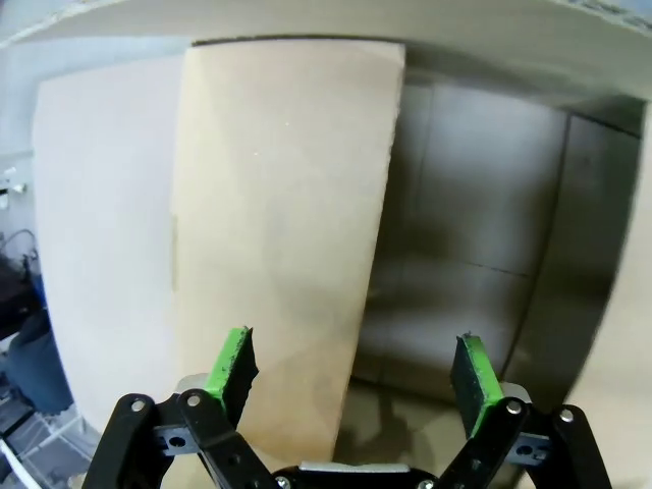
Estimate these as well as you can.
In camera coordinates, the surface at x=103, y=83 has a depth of 329 mm.
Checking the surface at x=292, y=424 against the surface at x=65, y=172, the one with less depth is the surface at x=292, y=424.
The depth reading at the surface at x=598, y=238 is 215 mm.
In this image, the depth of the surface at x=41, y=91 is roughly 372 mm.
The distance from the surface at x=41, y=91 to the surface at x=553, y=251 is 622 mm.
